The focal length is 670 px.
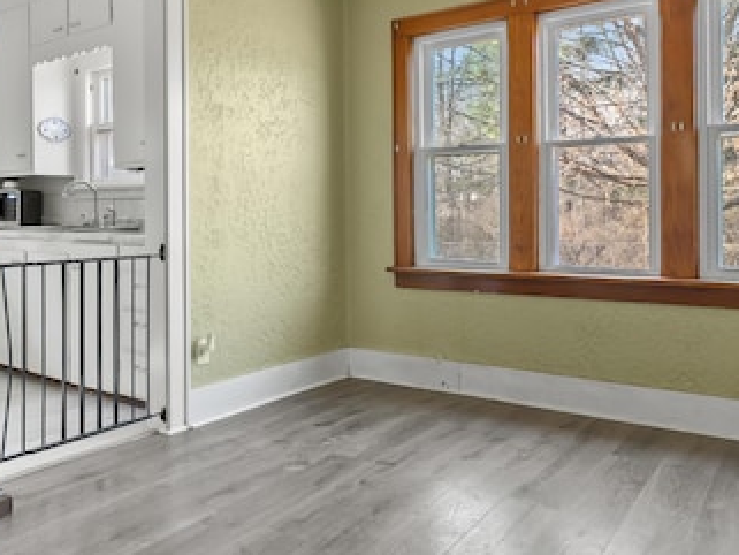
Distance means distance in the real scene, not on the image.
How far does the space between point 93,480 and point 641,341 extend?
2595 mm

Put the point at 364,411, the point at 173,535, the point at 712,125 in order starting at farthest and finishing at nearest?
the point at 364,411 → the point at 712,125 → the point at 173,535

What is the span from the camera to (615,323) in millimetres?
3479

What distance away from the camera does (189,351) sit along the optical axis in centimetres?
343

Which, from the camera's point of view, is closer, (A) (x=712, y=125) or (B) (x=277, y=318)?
(A) (x=712, y=125)

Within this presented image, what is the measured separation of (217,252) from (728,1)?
282 centimetres

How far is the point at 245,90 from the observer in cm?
364

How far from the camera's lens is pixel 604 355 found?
3.53m

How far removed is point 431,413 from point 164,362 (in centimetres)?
140

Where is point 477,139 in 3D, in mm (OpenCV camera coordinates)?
(644, -832, 3917)

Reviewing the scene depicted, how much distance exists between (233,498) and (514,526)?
1032 millimetres

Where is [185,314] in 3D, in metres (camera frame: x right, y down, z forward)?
(-0.92, 0.17, 3.40)

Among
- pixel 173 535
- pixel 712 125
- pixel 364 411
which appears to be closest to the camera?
pixel 173 535

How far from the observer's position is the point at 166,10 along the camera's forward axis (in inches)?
124

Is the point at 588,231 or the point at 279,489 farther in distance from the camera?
the point at 588,231

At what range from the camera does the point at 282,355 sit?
4031mm

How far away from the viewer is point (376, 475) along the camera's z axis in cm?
284

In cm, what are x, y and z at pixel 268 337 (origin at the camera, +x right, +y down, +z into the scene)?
(-58, 33, 393)

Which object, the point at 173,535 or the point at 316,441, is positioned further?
the point at 316,441

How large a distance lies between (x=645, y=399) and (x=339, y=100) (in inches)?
101

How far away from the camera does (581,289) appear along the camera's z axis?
3.56 m

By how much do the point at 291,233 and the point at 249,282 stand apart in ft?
1.43

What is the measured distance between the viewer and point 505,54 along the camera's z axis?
3.73 meters
